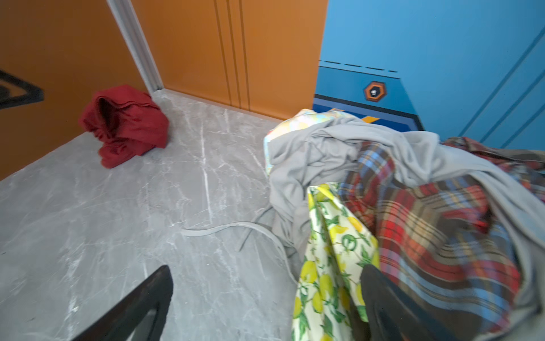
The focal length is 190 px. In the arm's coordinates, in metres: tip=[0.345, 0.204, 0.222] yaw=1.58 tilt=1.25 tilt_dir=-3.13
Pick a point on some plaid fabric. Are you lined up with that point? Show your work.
Plaid fabric: at (445, 246)
Where the gripper would land if lowered vertically: (270, 332)
Gap right in the image ~ 0.183 m
Gap up in the image ~ 0.049 m
Image right, in the arm's axes = (cos(yaw), sin(yaw)) = (cos(1.58), sin(1.58)) = (-0.009, 1.000)
Image up, in the arm's axes = (-sin(yaw), cos(yaw)) = (-1.000, -0.009)
Move = gap right * image right + gap up * image up = 0.183 * (-0.009, 1.000) + 0.049 * (-1.000, -0.009) = (-0.051, 0.183) m
New position = tip + move = (0.345, 0.204) + (-0.051, 0.183) = (0.294, 0.387) m
Distance to move = sqrt((-0.051)**2 + 0.183**2) = 0.190 m
Lined up (within 0.02 m)? 0.190 >= 0.02, so no
